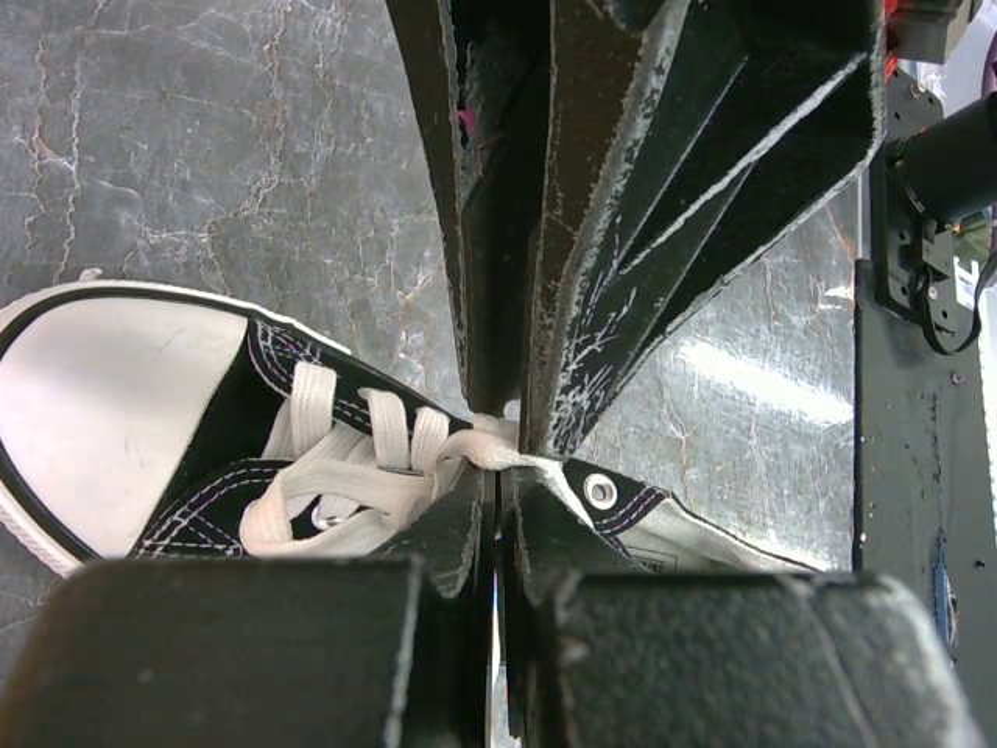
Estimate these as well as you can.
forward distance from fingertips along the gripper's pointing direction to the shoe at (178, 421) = 0.6 cm.
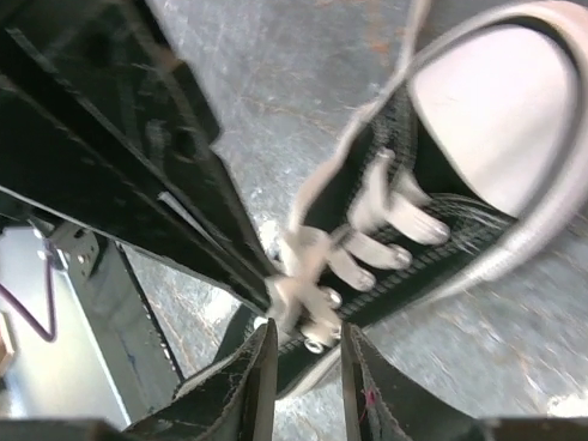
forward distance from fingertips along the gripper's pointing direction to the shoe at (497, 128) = 5.3 cm.
